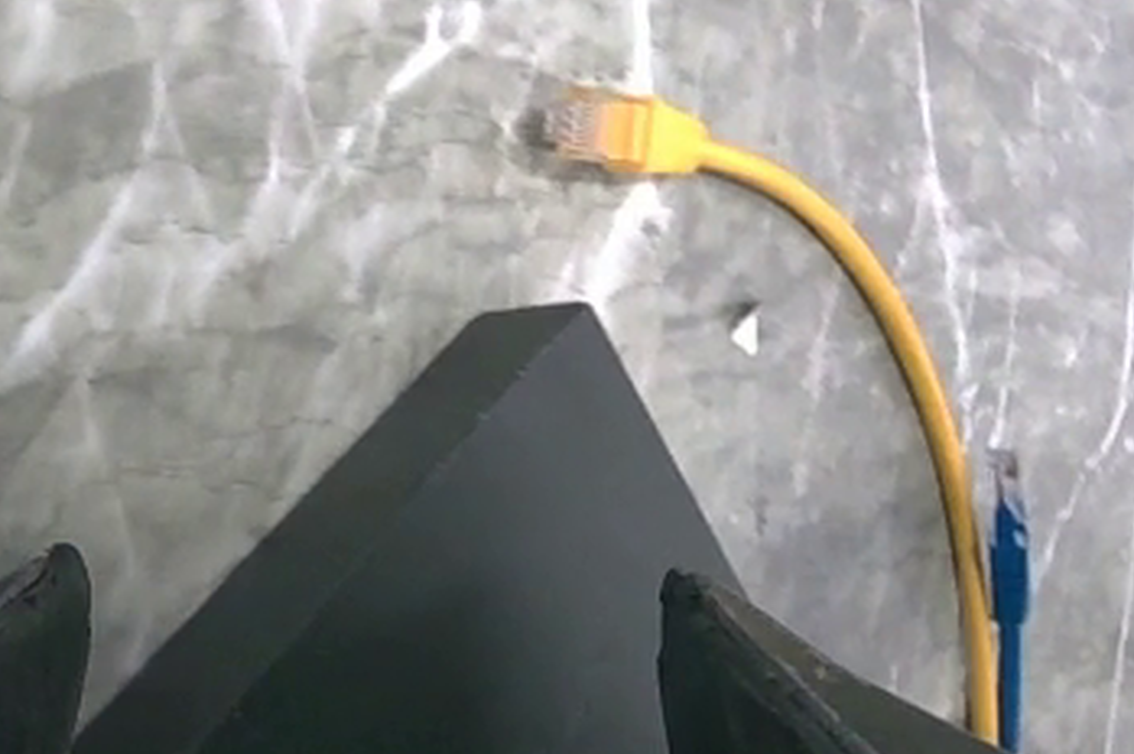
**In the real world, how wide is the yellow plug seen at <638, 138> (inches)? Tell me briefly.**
In reality, the yellow plug seen at <638, 138> is 0.5 inches wide.

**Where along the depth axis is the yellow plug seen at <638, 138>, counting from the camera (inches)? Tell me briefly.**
The yellow plug seen at <638, 138> has a depth from the camera of 8.7 inches.

